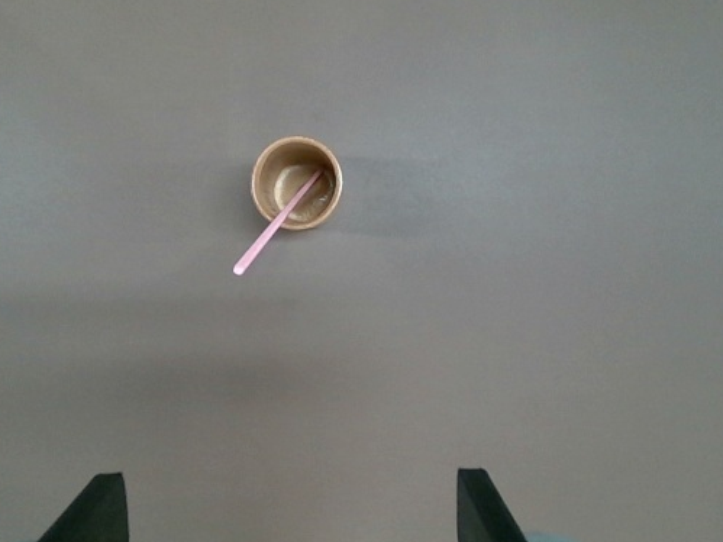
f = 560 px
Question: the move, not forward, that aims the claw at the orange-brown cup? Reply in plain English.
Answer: Translate 23 millimeters to the left and 131 millimeters up.

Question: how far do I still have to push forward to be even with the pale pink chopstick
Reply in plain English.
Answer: The pale pink chopstick: 312 millimeters.

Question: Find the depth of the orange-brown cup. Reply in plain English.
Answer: I'd estimate 568 millimeters.

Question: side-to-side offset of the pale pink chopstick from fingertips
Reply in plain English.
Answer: Best guess: 35 millimeters to the left.

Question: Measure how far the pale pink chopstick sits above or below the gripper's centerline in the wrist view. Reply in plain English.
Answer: Offset is 61 millimeters up.

